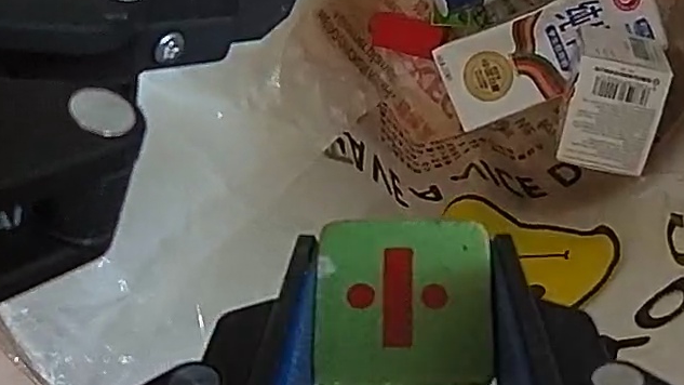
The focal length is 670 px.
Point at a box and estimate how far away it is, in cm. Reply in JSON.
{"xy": [622, 79], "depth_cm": 29.1}
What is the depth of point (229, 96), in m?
0.270
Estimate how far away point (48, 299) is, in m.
0.165
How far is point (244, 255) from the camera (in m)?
0.229
